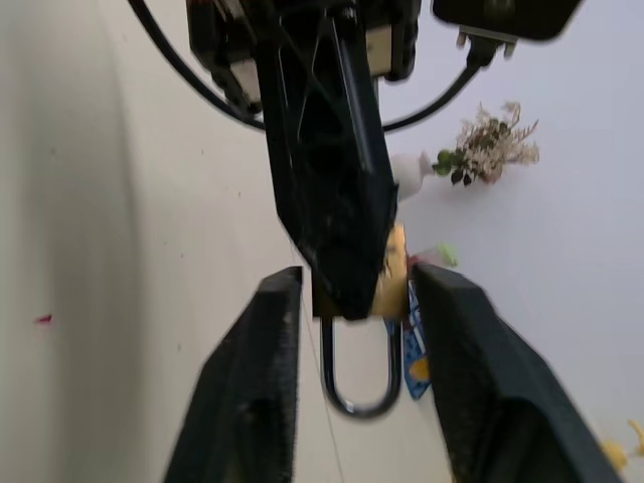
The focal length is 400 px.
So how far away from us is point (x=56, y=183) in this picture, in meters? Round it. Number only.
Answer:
0.18
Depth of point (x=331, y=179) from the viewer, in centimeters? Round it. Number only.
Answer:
9
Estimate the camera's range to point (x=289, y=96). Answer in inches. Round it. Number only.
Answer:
4
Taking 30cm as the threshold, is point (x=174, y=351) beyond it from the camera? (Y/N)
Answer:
N
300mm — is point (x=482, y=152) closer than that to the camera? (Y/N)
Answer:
N
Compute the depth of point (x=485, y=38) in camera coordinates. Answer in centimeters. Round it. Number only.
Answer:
14
